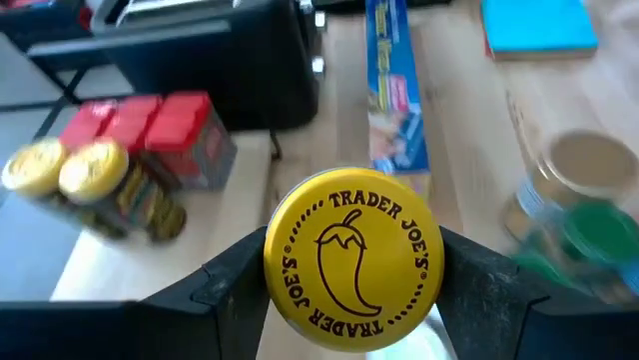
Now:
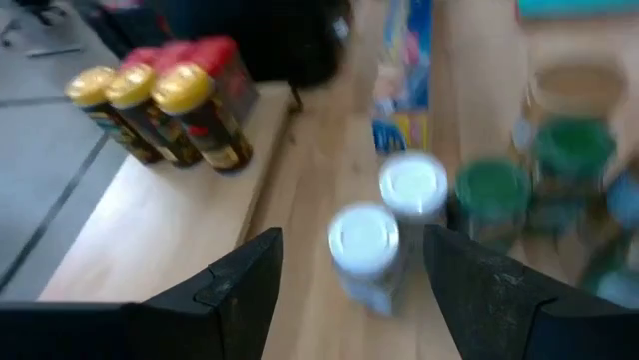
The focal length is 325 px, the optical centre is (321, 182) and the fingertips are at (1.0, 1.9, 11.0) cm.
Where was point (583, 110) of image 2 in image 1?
[603, 191]
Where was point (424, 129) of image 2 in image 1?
[427, 189]
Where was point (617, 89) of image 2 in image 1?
[631, 167]
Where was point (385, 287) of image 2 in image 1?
out of view
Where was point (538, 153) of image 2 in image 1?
[557, 232]
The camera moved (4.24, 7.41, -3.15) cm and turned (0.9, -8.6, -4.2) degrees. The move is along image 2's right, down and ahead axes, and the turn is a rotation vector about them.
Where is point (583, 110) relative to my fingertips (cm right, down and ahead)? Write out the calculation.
In image 1: (603, 191)
Lens distortion: small
Corrected for the turn = (603, 191) rotated by (-0.9, 8.6, 4.2) degrees = (701, 224)
Parallax in x = 701 - 583 = 118 px
Pixels from centre = 701 - 321 = 380 px
Depth = (focal length * move right - pixels from centre * move ahead) / parallax = (325 * 4.24 - 380 * (-3.15)) / 118 = (1378 - (-1197)) / 118 = 2575 / 118 = 21.8 cm
Right of the camera ≈ 17.8 cm
Down from the camera ≈ -4.9 cm
From the fingertips = (right, down, depth) - fingertips = (17.8, -4.9, 21.8) - (1.0, 1.9, 11.0) = (16.8, -6.8, 10.8) cm
Between the fingers? no
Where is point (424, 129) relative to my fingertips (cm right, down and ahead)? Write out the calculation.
In image 1: (427, 189)
Lens distortion: small
Corrected for the turn = (427, 189) rotated by (-0.9, 8.6, 4.2) degrees = (483, 205)
Parallax in y = 205 - 129 = 76 px
Pixels from centre = 205 - 182 = 23 px
Depth = (focal length * move down - pixels from centre * move ahead) / parallax = (325 * 7.41 - 23 * (-3.15)) / 76 = (2408.25 - (-72.45)) / 76 = 2480.7 / 76 = 32.6 cm
Right of the camera = (x - centre x) * depth / focal length = (424 - 321) * 32.6 / 325 = 10.3 cm
Down from the camera = (y - centre y) * depth / focal length = (129 - 182) * 32.6 / 325 = -5.3 cm
From the fingertips = (right, down, depth) - fingertips = (10.3, -5.3, 32.6) - (1.0, 1.9, 11.0) = (9.3, -7.2, 21.6) cm
Between the fingers? no
